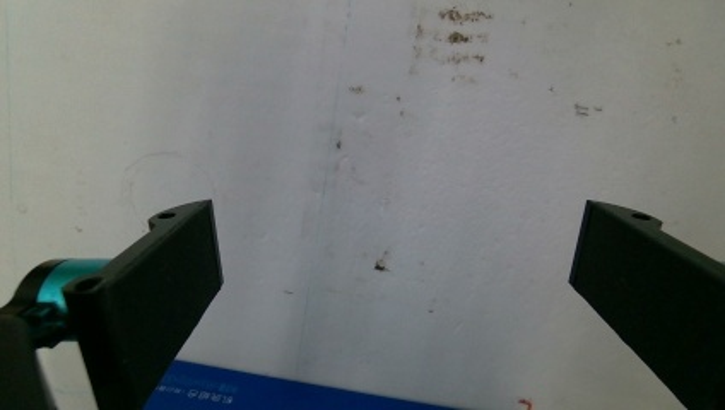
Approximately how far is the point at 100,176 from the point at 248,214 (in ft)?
0.289

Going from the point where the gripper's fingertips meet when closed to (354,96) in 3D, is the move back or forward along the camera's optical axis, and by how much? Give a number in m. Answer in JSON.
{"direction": "forward", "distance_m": 0.093}

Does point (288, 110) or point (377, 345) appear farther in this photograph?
point (377, 345)

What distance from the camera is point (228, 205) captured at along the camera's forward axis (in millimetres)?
216

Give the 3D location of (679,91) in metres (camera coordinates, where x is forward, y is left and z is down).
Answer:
(0.205, -0.176, -0.063)

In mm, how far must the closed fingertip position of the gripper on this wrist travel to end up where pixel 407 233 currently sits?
110

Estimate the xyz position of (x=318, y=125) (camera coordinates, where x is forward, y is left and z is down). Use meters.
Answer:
(0.208, 0.025, -0.045)

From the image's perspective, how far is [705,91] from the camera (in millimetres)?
205

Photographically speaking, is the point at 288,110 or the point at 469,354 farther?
the point at 469,354

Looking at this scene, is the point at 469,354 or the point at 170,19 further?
the point at 469,354

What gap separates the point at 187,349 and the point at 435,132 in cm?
20.2

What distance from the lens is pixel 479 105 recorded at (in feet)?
0.676

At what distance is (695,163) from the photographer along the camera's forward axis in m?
0.213

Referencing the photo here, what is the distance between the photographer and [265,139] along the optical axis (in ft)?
0.686

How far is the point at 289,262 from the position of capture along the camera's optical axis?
22.3 centimetres

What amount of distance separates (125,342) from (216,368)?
0.654 feet

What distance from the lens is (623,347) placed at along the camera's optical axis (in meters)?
0.234

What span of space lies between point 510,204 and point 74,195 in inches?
10.03

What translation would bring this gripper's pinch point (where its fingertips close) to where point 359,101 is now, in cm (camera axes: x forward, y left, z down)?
(9.4, 1.1, -5.9)

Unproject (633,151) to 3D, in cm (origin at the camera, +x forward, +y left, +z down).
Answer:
(21.1, -15.5, -3.1)

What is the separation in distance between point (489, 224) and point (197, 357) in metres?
0.200

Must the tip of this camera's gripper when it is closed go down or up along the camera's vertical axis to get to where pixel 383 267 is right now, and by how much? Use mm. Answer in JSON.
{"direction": "down", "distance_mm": 35}

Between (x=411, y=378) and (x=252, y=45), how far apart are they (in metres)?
0.221

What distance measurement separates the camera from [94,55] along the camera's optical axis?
20.0 cm

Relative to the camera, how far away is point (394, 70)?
7.98 inches
